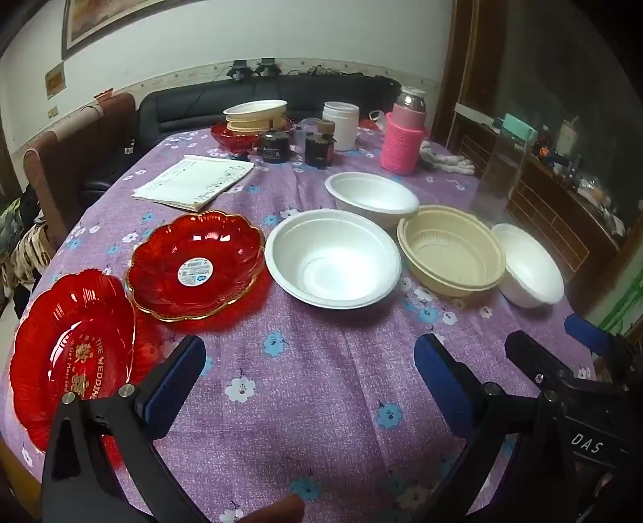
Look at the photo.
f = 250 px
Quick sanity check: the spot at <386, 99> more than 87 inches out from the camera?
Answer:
Nope.
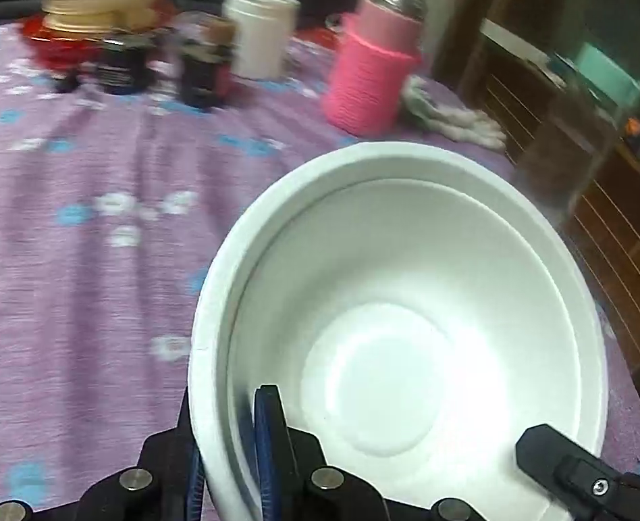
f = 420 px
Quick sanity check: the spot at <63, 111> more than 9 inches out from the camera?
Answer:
Yep.
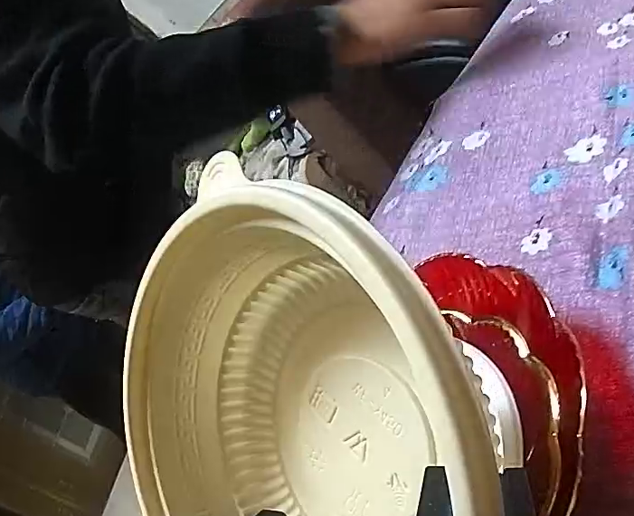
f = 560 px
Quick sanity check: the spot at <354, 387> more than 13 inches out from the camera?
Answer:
Nope.
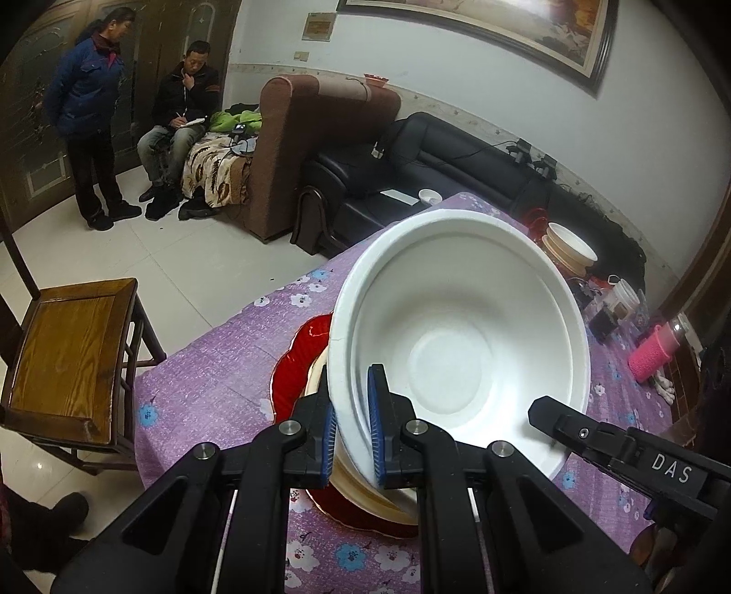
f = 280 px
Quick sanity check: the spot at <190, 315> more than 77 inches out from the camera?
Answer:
Nope.
